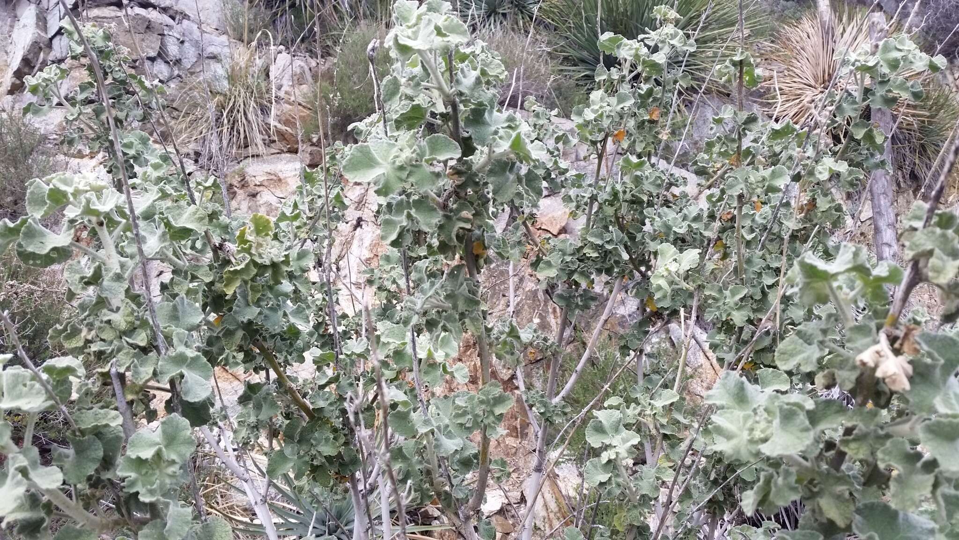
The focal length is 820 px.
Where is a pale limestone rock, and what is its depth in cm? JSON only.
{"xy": [264, 183], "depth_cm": 322.7}
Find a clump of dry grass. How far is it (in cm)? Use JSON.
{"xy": [228, 108], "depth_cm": 357.8}
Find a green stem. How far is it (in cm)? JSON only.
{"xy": [284, 379], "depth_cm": 134.8}
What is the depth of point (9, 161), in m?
3.251
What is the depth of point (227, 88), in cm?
366.3
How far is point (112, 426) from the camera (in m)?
1.159
